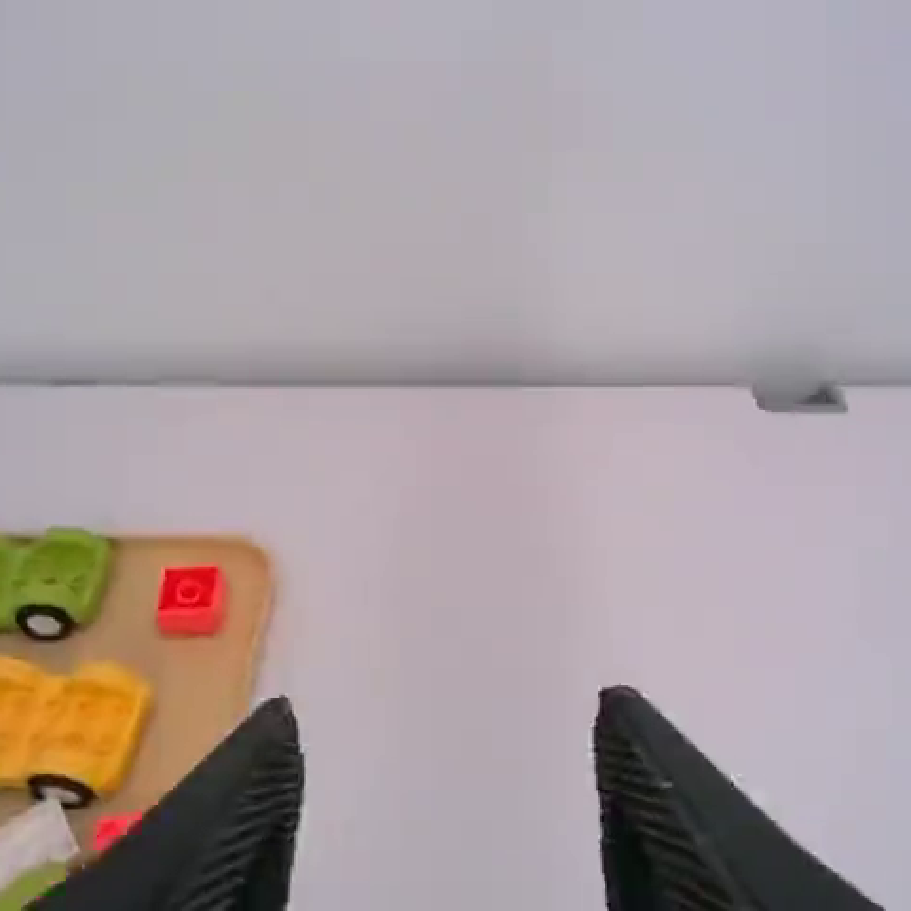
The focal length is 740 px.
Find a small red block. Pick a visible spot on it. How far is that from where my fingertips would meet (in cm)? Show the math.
Where the fingertips would meet: pixel (450, 731), depth ≈ 9.5 cm
Small red block: pixel (192, 589), depth ≈ 40.3 cm
Ahead = object depth − fingertip depth = 40.3 − 9.5 = 30.8 cm
Right of the fingertips ≈ -13.9 cm
Down from the fingertips ≈ 3.4 cm
Distance = √(ahead² + right² + down²) = √(30.8² + (-13.9)² + 3.4²) = 34.0 cm
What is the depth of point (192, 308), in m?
0.564
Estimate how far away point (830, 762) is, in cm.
34.8
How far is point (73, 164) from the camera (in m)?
0.493
